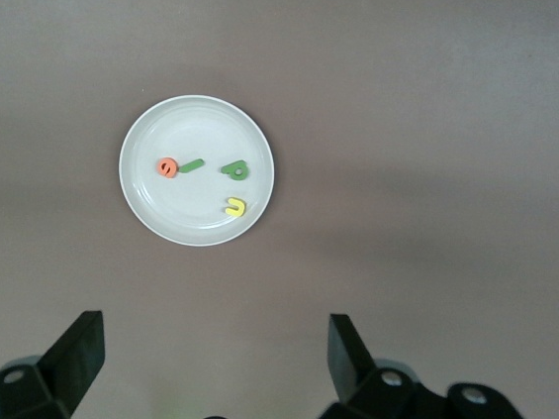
Is the width of the beige plate seen at (x=173, y=132) above 35 cm? No
